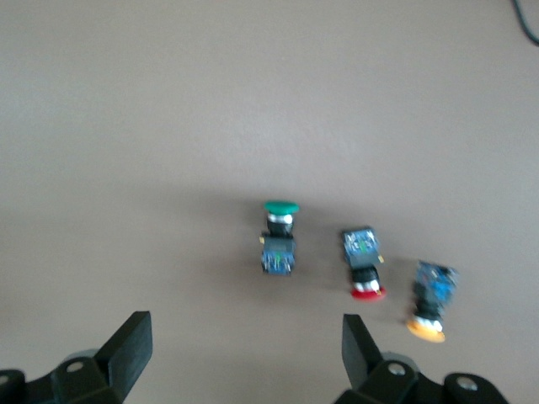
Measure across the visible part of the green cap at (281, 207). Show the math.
Real size ≈ 3.7 cm
Edges: (264, 207), (299, 207)
Size in the image = 299 - 264 = 35 px
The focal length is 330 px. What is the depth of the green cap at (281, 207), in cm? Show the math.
Distance from the camera = focal length * real size / size in the image = 330 * 3.7 / 35 = 34.9 cm
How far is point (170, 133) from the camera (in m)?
0.38
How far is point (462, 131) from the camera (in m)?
0.36
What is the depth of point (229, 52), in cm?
36.2
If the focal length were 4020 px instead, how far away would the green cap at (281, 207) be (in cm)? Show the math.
Distance from the camera = focal length * real size / size in the image = 4020 * 3.7 / 35 = 425.0 cm
